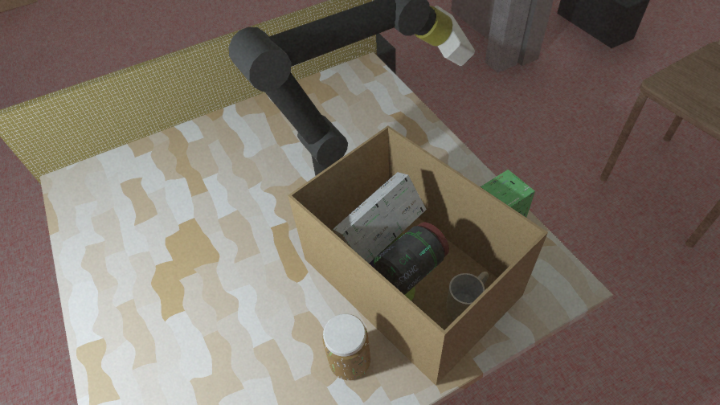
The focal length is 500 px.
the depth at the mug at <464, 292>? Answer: 39.7 in
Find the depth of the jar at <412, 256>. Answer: 34.6 in
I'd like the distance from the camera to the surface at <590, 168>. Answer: 79.6 in
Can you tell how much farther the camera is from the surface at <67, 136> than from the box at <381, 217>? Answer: 13.0 in
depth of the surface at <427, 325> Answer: 30.3 in
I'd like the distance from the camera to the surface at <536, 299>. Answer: 39.4 in
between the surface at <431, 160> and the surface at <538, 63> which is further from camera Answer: the surface at <538, 63>
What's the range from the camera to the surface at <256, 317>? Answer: 39.9 in
